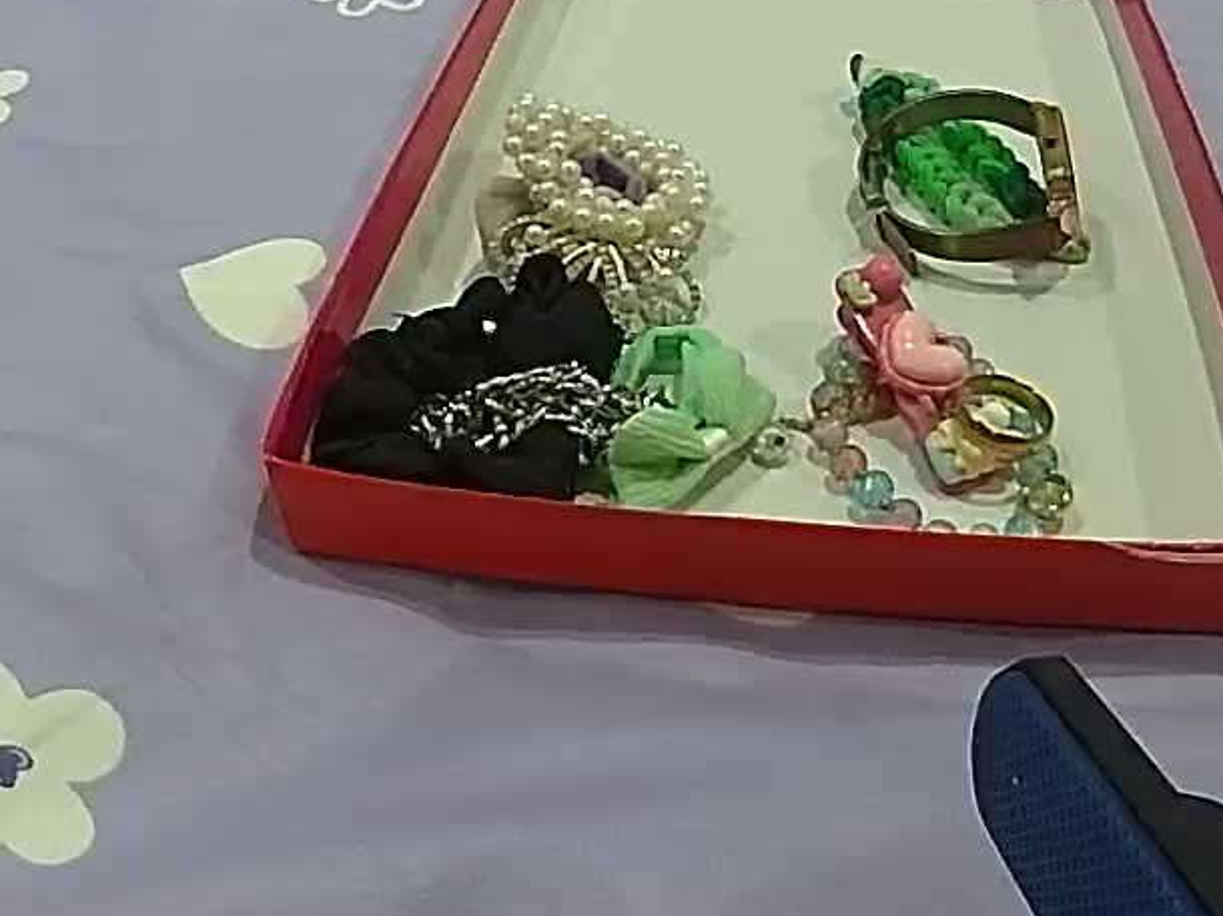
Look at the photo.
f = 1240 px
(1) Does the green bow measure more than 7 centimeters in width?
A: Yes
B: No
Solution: B
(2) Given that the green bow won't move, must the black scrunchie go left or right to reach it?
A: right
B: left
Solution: A
